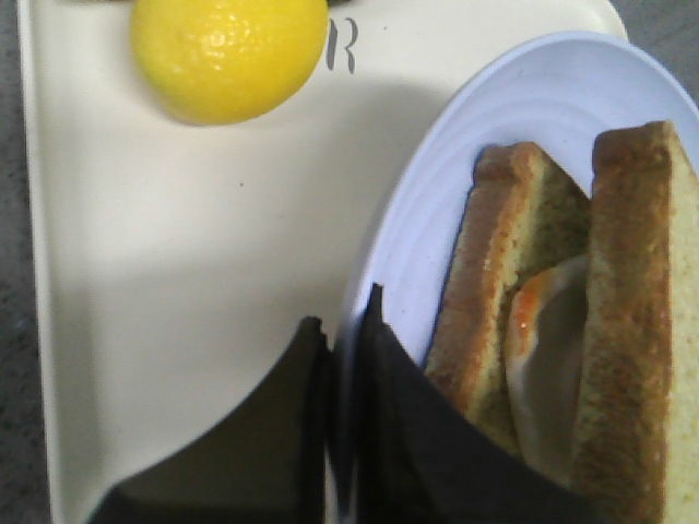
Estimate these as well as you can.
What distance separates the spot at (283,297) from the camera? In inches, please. 8.5 inches
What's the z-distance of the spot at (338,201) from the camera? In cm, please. 24.4 centimetres
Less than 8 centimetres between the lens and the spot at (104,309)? no
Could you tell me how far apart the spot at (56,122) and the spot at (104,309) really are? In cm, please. 6.5 centimetres
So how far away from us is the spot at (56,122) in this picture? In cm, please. 18.3 centimetres
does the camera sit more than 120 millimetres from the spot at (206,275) yes
